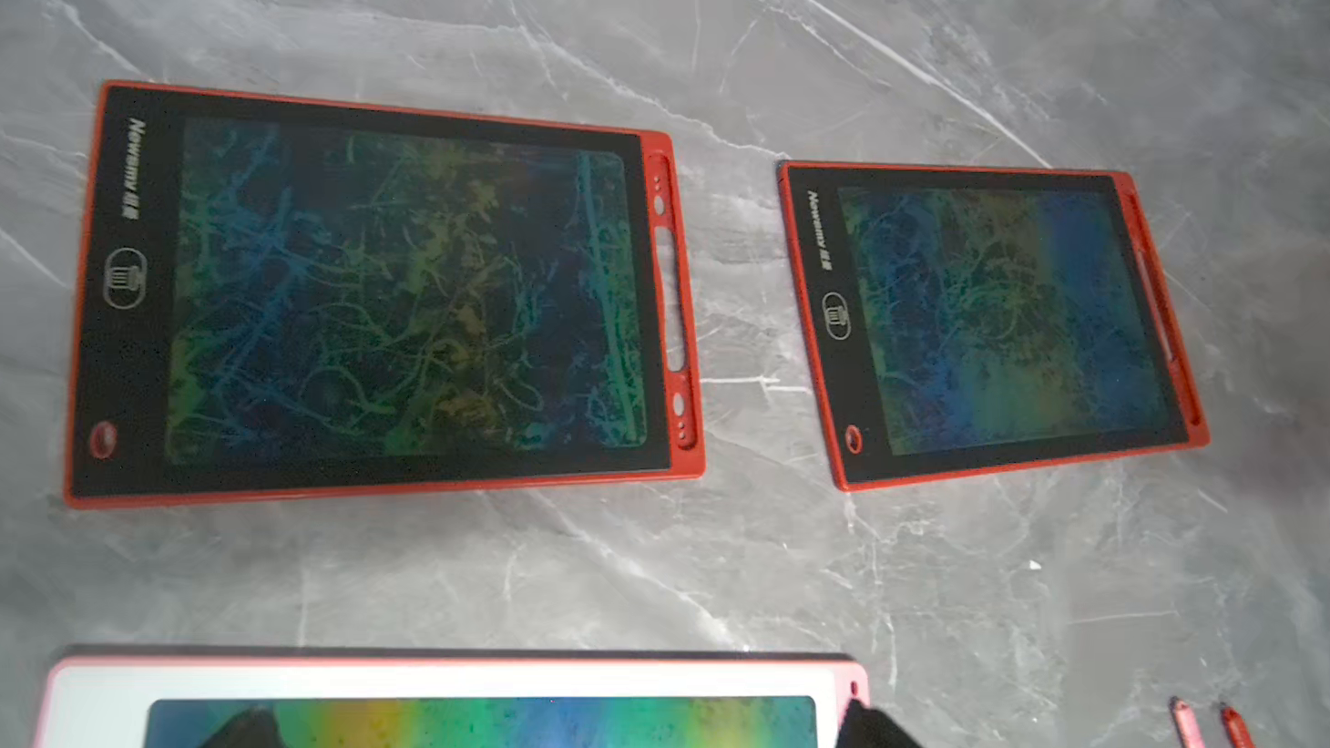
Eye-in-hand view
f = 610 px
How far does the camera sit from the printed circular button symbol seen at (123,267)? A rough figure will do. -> 21cm.
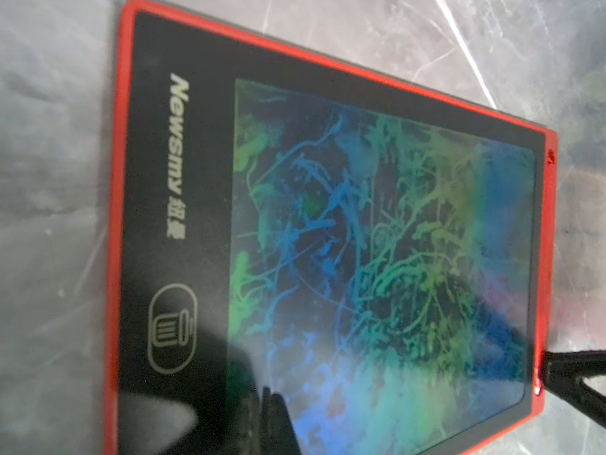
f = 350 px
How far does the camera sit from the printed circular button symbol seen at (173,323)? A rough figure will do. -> 8cm.
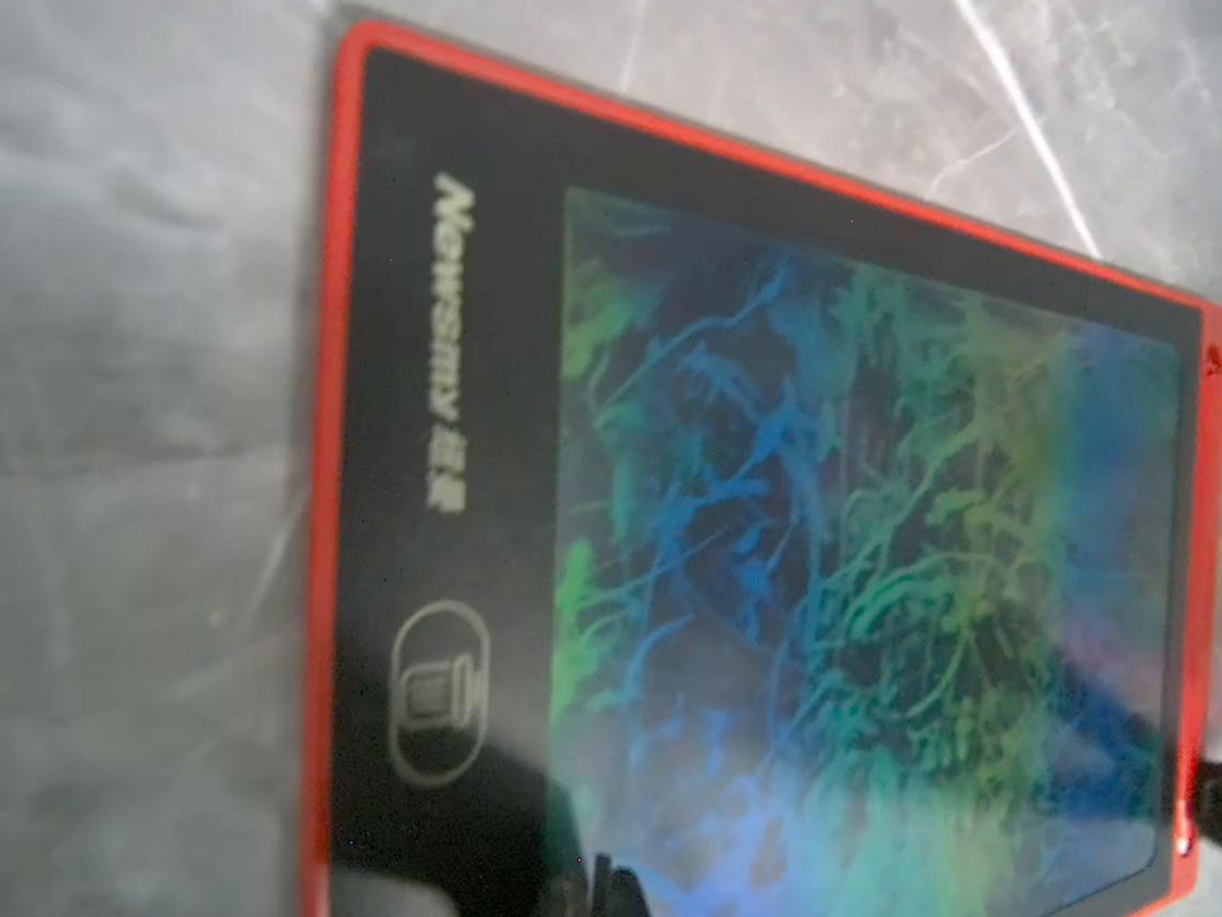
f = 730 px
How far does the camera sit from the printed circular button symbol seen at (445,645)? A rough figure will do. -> 9cm.
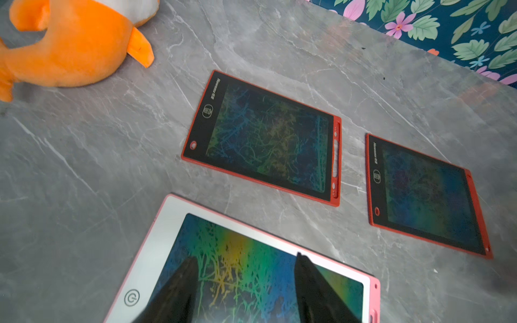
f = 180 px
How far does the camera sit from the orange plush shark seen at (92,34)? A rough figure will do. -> 20cm.
